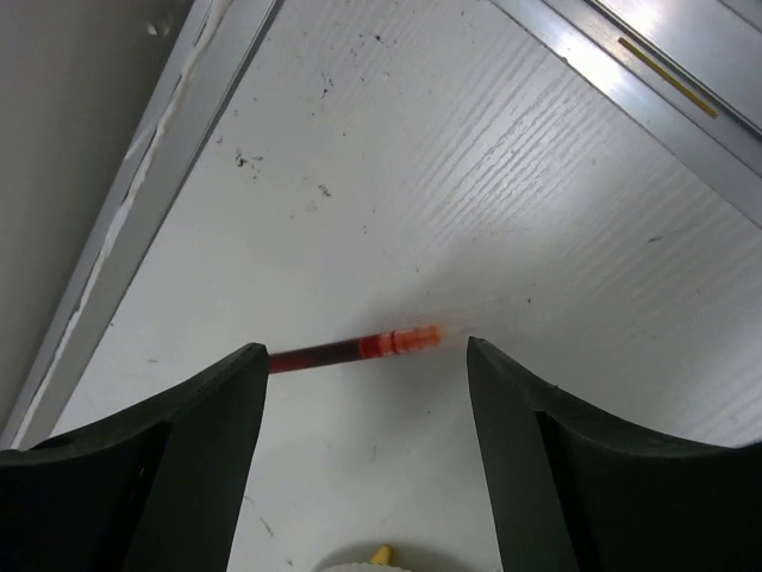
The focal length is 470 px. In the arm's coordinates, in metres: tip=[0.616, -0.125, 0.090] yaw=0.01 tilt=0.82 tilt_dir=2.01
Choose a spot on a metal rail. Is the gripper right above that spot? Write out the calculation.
Metal rail: at (631, 72)
Spot straight below the gripper: (423, 317)
Error right in the image ≈ 0.073 m
Error up in the image ≈ 0.090 m
Image right, in the arm's axes = (cos(yaw), sin(yaw)) = (cos(0.01), sin(0.01)) = (1.000, 0.010)
Image up, in the arm's axes = (-sin(yaw), cos(yaw)) = (-0.010, 1.000)
Move = error right × image right + error up × image up = 0.073 × (1.000, 0.010) + 0.090 × (-0.010, 1.000) = (0.072, 0.091) m
New position = tip + move = (0.616, -0.125) + (0.072, 0.091) = (0.688, -0.034) m
Length of the move = √(0.072² + 0.091²) = 0.116 m
Lined up (within 0.02 m)? 0.116 ≥ 0.02, so no
